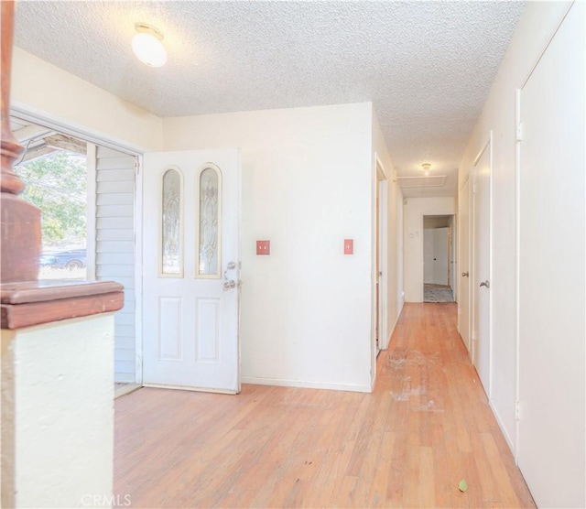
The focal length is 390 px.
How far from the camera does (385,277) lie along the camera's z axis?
475cm

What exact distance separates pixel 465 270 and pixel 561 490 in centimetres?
346

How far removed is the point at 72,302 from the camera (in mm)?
491

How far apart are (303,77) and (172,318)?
2142 millimetres

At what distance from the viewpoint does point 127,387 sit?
129 inches

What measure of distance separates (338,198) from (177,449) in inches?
83.8

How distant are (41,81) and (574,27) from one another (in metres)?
2.78

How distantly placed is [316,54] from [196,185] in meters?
1.43

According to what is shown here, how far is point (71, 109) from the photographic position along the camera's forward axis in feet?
8.68

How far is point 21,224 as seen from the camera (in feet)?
1.57

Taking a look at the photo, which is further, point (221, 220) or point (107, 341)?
point (221, 220)

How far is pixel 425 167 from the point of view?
562cm

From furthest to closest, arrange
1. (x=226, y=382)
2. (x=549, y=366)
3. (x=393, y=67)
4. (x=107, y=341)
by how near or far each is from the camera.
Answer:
(x=226, y=382)
(x=393, y=67)
(x=549, y=366)
(x=107, y=341)

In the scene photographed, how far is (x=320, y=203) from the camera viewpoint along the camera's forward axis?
3.25 m

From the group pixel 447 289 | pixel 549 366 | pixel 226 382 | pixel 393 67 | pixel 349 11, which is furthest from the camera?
pixel 447 289

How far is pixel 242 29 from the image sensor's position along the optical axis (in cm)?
212

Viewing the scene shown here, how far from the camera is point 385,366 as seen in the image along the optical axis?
12.7ft

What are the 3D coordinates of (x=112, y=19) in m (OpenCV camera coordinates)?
(-0.94, -1.23, 2.04)

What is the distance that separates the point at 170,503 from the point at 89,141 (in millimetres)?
2462

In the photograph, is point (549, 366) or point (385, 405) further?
point (385, 405)

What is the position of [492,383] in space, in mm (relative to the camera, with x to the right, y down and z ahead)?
(1428, 923, 2803)

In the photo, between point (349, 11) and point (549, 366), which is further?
point (349, 11)

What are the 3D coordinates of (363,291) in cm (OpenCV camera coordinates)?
(57, 30, 316)
